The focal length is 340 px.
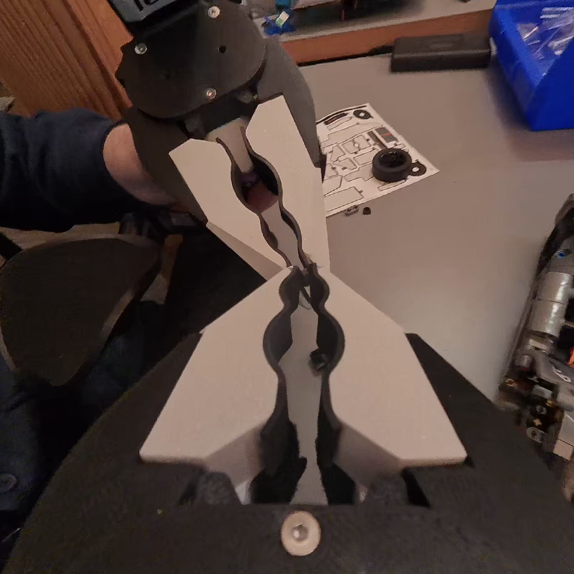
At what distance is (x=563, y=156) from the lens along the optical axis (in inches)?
13.60

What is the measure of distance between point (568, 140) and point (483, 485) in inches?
17.73

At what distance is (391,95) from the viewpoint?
0.46m

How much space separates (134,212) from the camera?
0.33 meters

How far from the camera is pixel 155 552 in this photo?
47 millimetres

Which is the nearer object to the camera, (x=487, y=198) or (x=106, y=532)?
(x=106, y=532)

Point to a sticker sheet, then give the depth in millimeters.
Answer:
(346,156), 404 millimeters

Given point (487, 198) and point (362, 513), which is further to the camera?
point (487, 198)

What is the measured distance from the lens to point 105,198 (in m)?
0.32

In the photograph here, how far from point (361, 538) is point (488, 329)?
0.850 ft

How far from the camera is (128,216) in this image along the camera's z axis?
31.9 centimetres

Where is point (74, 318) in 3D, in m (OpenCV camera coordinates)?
(-0.133, 0.021, 0.220)

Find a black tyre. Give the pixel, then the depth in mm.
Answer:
(392,165), 369 mm

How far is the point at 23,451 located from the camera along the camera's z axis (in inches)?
9.86

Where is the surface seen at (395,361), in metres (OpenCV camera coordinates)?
(0.028, 0.019, 0.083)

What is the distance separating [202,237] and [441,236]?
233mm

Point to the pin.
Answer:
[305,284]

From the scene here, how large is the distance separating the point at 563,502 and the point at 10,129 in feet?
1.46

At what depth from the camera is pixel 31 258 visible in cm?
24.5
